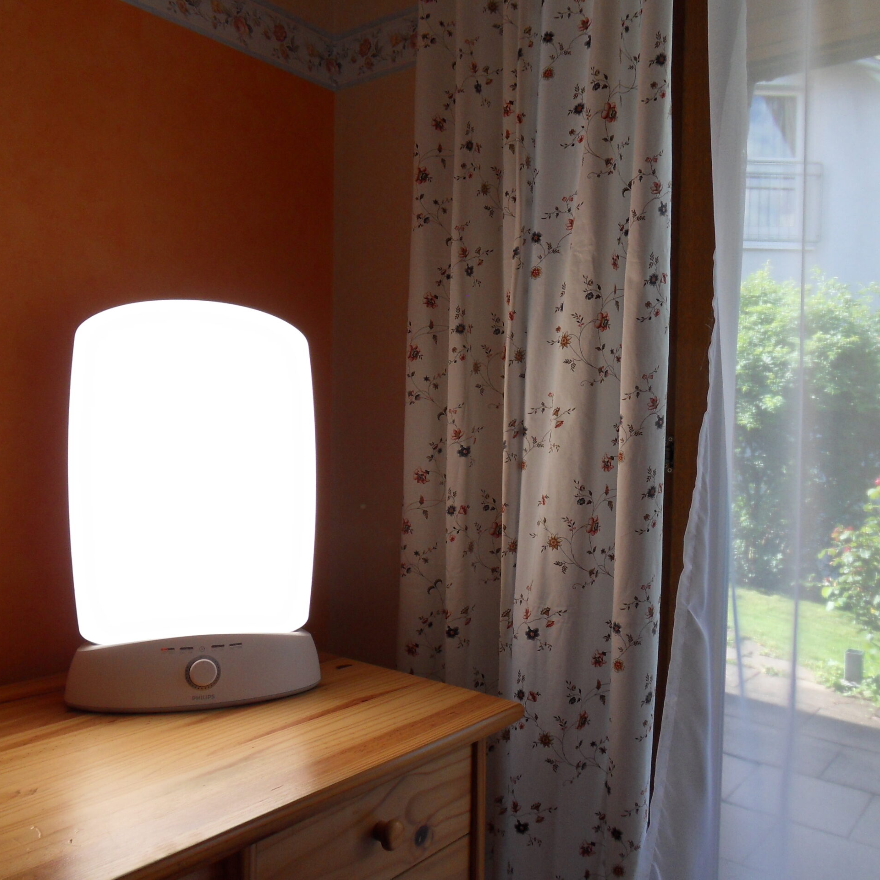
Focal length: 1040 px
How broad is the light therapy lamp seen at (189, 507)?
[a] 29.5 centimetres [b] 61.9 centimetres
a
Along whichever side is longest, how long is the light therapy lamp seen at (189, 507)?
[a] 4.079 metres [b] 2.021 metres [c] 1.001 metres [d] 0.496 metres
d
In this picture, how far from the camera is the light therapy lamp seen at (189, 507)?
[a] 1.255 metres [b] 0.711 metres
a
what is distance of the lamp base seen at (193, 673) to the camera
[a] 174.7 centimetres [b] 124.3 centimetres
b
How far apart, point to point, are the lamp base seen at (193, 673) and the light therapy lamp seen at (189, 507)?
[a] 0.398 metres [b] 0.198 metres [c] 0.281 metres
b
